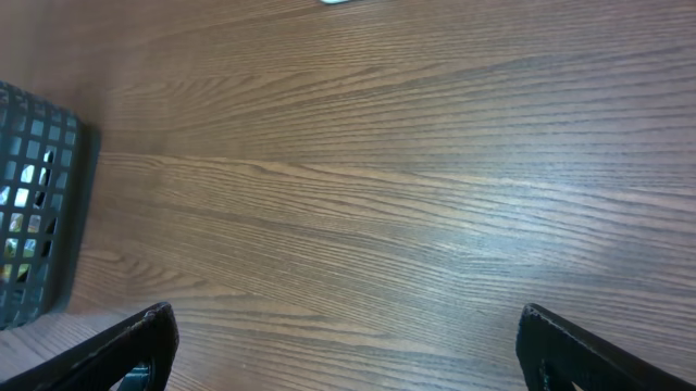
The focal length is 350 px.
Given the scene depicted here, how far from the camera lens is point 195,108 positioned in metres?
0.53

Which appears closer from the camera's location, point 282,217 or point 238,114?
point 282,217

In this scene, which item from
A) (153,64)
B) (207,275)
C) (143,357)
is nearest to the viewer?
(143,357)

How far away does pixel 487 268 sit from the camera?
31.8 cm

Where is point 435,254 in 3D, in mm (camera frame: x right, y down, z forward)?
(88, 59, 340)

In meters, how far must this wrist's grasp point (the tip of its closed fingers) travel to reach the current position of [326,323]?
0.30

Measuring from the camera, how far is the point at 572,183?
0.30 metres

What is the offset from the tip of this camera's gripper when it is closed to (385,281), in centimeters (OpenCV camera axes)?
(4.1, 5.4, 26.2)

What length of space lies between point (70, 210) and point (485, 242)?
25.06 inches

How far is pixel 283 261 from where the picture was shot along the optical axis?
1.358 feet

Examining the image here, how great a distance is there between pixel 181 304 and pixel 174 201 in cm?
14.7

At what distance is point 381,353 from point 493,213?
6.83 inches

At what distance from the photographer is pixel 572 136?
1.009 ft

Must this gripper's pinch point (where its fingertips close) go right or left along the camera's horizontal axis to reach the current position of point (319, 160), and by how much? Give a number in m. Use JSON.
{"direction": "left", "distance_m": 0.030}

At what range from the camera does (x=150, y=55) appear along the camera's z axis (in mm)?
609

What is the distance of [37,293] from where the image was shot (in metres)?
0.54

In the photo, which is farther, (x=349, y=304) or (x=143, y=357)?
(x=349, y=304)

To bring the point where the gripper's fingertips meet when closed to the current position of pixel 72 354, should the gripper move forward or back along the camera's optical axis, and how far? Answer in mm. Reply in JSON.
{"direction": "back", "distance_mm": 29}

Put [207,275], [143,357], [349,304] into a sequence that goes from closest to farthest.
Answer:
[143,357]
[349,304]
[207,275]

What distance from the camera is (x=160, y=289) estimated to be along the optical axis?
0.50 m

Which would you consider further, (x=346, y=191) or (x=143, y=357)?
(x=346, y=191)

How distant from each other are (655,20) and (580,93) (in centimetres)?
8.1

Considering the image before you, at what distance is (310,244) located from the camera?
40.2 cm

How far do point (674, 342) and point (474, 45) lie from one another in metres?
0.30

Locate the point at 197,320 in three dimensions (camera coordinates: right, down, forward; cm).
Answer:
(-19.1, 16.5, 45.5)

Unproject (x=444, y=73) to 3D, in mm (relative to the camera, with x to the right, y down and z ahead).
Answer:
(104, -127, 369)

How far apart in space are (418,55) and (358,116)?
9.2cm
